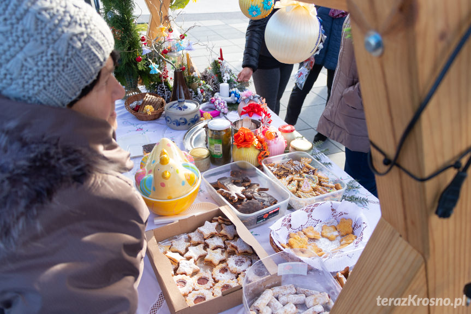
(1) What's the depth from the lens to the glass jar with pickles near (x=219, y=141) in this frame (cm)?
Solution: 137.9 cm.
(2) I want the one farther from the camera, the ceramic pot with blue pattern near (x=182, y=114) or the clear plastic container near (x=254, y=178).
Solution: The ceramic pot with blue pattern.
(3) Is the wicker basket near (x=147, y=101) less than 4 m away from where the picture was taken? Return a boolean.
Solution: True
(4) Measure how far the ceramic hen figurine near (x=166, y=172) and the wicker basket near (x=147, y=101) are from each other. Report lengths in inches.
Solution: 28.3 in.
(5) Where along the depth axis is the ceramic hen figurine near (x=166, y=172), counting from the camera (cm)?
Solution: 111.5 cm.
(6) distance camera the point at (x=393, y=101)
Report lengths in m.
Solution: 0.551 m.
